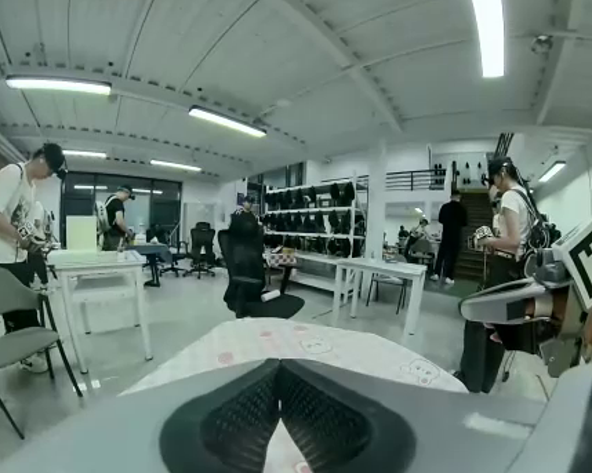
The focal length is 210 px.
depth from camera for the point at column 189, row 86
Report lengths in metres. No need to be exact. Reply in plain English.
The distance between the lens and the point at column 189, row 86 is 2.2 m.
Along the viewing direction, how far away is the point at column 211, row 91 (metres)? No need to be exact. Reply in plain English.
The distance between the lens and the point at column 211, row 91 is 2.4 m.
Estimate how far from the lens the point at column 336, row 310 is. Report lengths in metres. No need to be exact. Reply in plain English.
The distance from the camera to the point at column 336, row 310 is 2.1 m.
Who is nearer to the camera, the point at column 380, row 171 or the point at column 166, row 272? Reply in plain English.
Between the point at column 166, row 272 and the point at column 380, row 171, the nearer to the camera turns out to be the point at column 380, row 171.
does the camera sit more than 4 m from the point at column 410, row 131
nope
what is distance between the point at column 211, row 91 and the point at column 189, row 86
Report lengths in metres. No need to be exact. Reply in plain English.
The point at column 189, row 86 lies at a distance from the point at column 211, row 91 of about 0.3 m.
Compute the depth of the point at column 356, row 72 in camera coordinates. Report lengths in metres. No need to be exact. Reply in plain English.
The camera is separated from the point at column 356, row 72 by 1.8 m.
